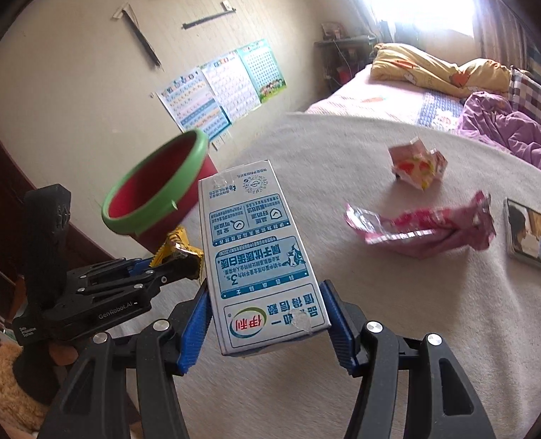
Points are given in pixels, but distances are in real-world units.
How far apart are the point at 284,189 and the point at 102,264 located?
0.23 meters

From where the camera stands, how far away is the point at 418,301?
0.14m

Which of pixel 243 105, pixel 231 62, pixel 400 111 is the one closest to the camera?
pixel 400 111

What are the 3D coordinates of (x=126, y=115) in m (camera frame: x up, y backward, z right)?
(0.680, -1.063, -0.913)

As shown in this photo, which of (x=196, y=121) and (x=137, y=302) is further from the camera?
(x=196, y=121)

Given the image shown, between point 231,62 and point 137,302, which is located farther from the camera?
point 231,62

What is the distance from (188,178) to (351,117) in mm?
289

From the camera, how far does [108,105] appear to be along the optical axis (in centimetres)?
94.4

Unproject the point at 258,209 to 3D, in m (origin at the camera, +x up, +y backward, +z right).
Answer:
(0.005, -0.121, -0.006)

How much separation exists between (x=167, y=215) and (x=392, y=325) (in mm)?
290

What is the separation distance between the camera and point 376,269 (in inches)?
6.76

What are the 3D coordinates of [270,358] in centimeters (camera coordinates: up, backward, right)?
(-11.4, -15.4, 0.0)

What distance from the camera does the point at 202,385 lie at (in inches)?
5.96

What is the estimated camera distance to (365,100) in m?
1.04

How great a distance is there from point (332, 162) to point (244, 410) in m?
0.30

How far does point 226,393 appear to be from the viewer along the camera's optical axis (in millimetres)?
141

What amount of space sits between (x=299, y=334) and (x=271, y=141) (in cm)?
33.6

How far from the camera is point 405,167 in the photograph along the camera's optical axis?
0.638ft

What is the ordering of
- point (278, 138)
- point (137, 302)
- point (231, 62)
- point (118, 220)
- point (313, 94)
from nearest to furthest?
point (137, 302) < point (118, 220) < point (278, 138) < point (231, 62) < point (313, 94)

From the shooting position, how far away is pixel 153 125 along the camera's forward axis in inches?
48.05

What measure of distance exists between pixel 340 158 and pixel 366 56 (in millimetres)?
2706

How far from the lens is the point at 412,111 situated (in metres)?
0.85

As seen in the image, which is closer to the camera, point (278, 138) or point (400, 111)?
point (278, 138)
